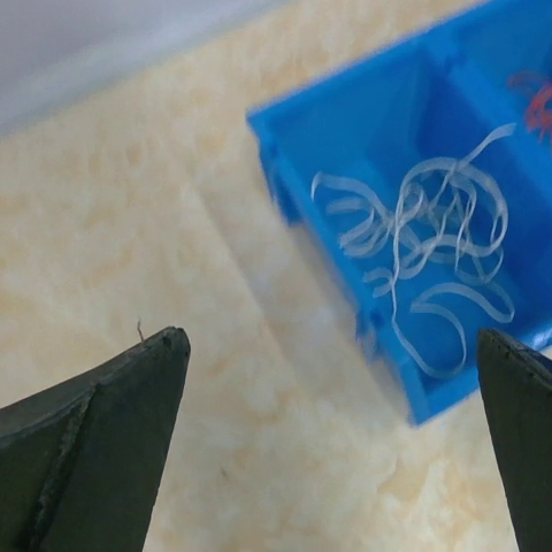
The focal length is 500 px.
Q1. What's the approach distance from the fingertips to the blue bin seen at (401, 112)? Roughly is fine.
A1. 29 cm

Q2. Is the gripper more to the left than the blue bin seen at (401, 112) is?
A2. yes

